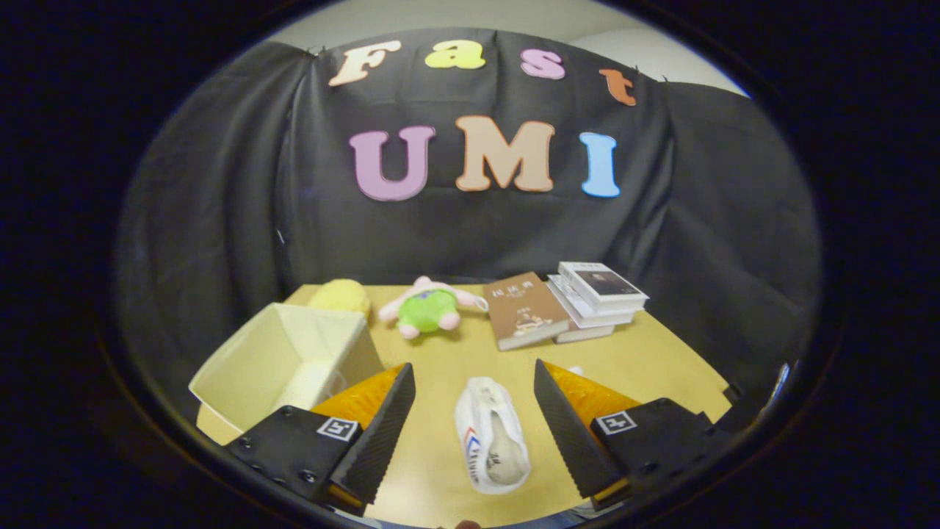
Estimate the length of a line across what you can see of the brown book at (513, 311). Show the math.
Physical size ≈ 17.0 cm
Opposite edges: (490, 319), (557, 299)
Size in the image = √((557 - 490)² + (319 - 299)²) = 70 px
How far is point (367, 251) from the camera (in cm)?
86.8
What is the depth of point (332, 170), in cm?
71.2
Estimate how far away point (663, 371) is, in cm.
38.1
